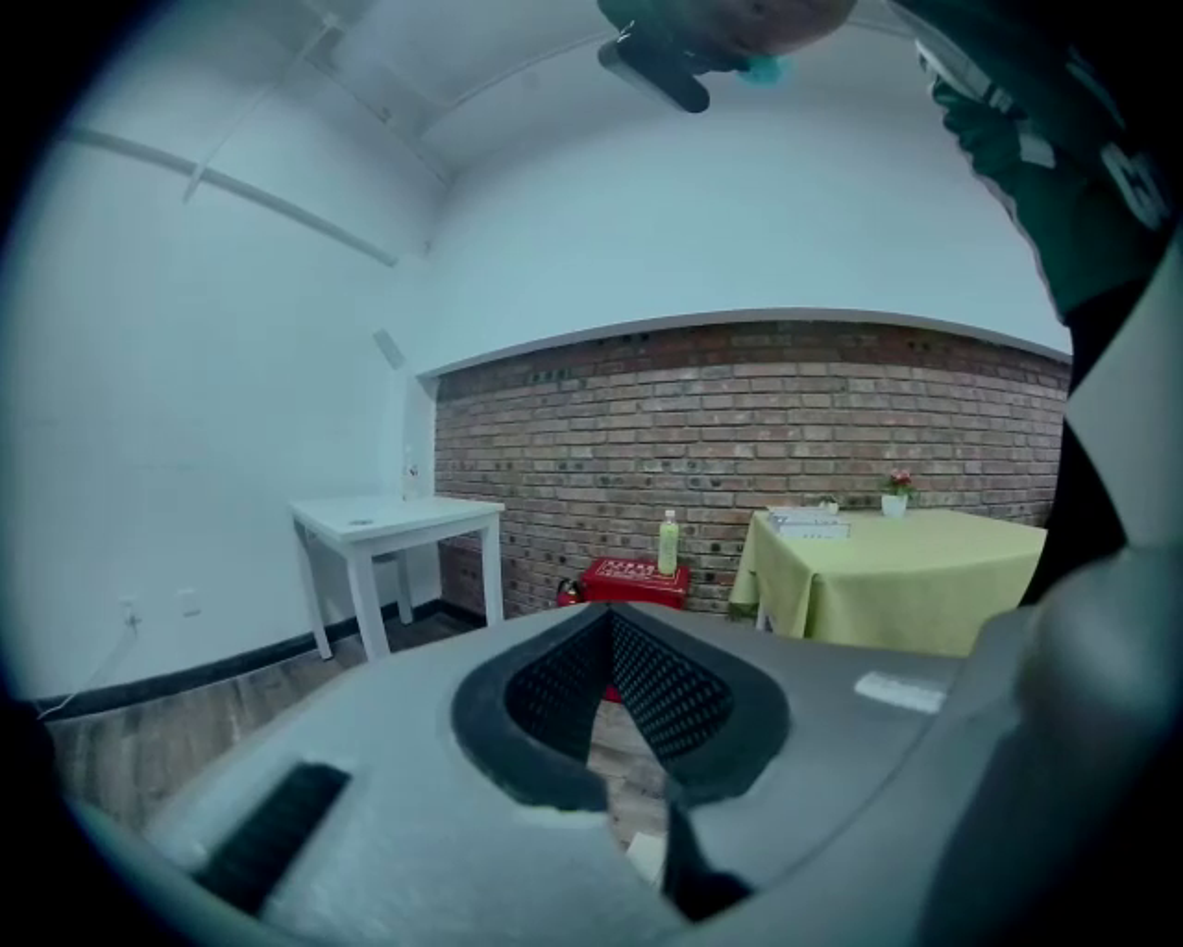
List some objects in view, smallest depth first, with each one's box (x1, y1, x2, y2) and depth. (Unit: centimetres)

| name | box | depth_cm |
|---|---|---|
| white table | [290, 496, 505, 660] | 52.7 |
| white box | [769, 507, 850, 540] | 55.4 |
| red box | [580, 557, 689, 609] | 88.1 |
| green bottle | [658, 510, 678, 575] | 90.1 |

